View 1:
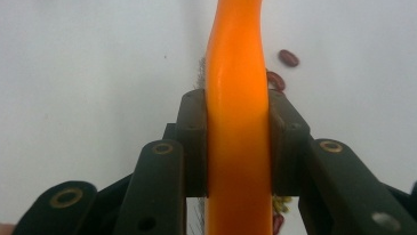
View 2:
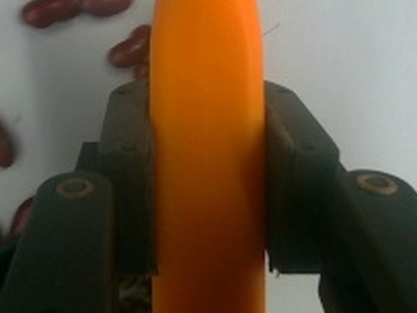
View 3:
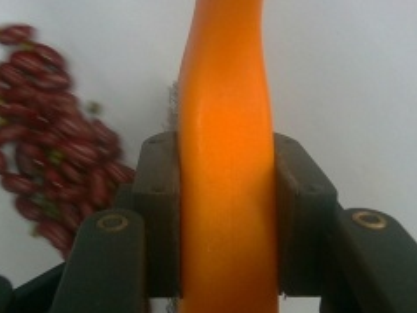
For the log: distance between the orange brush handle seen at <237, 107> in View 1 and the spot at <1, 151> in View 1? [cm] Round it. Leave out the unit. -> 21
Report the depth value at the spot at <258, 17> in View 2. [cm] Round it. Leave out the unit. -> 7
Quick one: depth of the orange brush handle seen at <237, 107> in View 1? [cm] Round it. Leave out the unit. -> 7
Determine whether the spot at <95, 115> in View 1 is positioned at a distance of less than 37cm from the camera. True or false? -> true
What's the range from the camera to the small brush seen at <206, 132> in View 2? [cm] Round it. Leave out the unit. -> 7
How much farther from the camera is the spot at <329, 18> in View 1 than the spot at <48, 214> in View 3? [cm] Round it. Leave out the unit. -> 3
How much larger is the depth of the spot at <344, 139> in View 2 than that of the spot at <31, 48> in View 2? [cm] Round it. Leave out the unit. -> 6
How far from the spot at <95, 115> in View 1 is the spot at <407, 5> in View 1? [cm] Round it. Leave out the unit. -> 25
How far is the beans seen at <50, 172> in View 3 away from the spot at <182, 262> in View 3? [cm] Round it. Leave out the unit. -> 10
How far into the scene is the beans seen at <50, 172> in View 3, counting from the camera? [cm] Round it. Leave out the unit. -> 15
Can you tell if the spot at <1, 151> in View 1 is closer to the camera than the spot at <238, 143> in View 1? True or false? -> false
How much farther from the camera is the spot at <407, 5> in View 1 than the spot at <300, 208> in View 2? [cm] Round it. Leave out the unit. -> 11
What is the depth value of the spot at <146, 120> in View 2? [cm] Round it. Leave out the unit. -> 7
